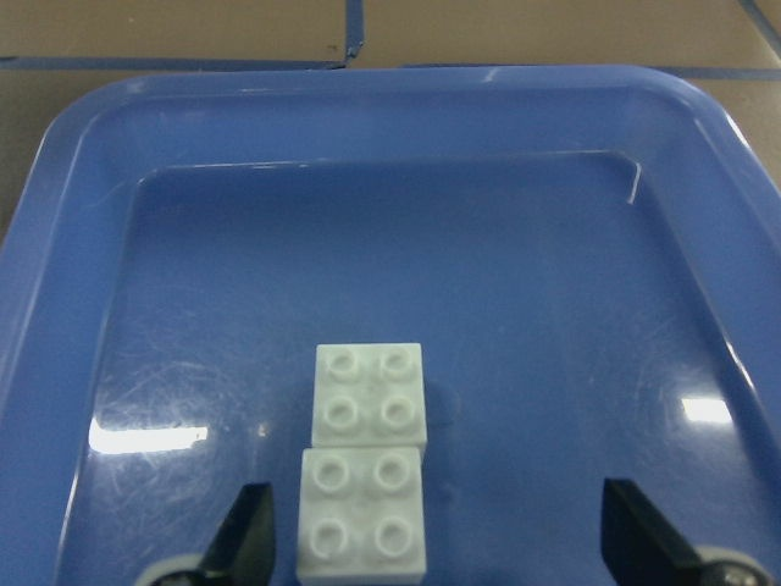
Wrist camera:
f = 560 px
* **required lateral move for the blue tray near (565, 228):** right
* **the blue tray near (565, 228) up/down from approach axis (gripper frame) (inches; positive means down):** -3.1
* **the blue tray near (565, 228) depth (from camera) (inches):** 9.1
